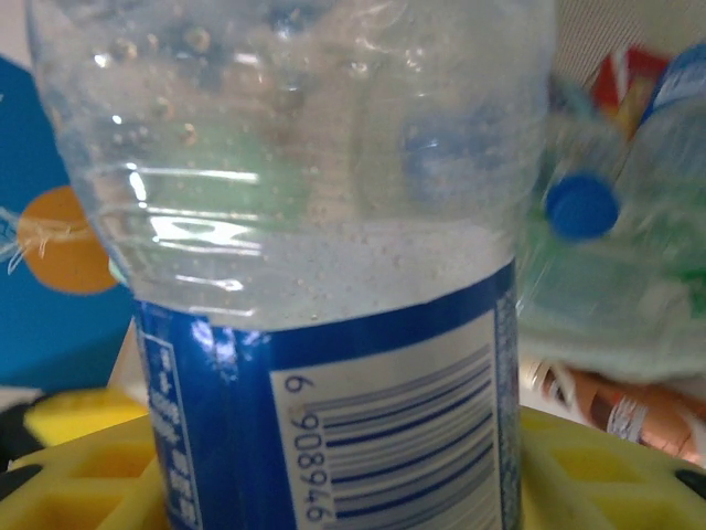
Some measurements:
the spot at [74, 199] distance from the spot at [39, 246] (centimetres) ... 8
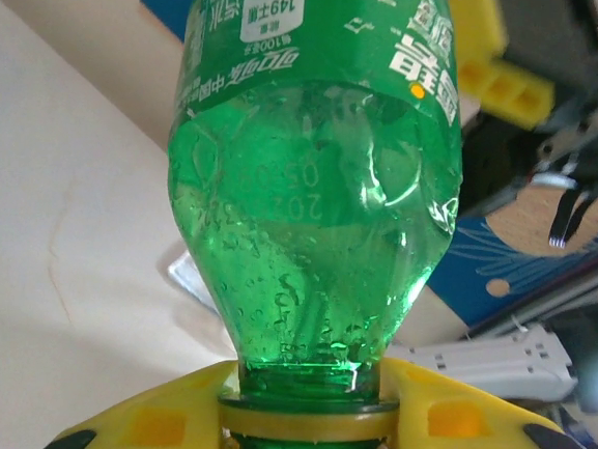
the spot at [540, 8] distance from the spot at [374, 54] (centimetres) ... 12
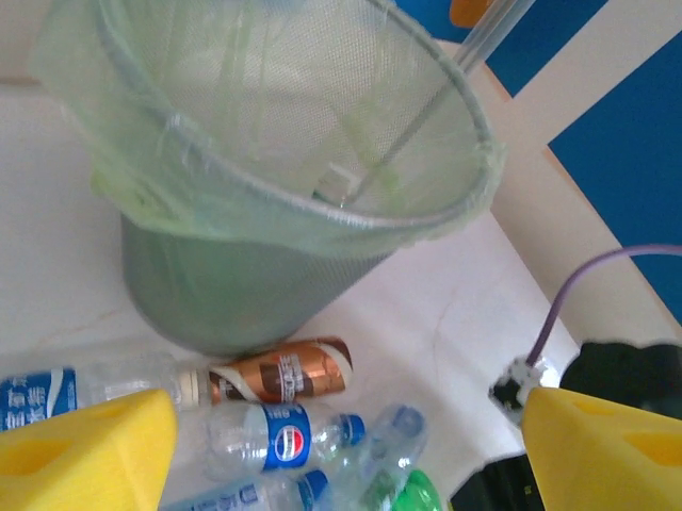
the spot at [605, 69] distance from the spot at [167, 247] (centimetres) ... 70
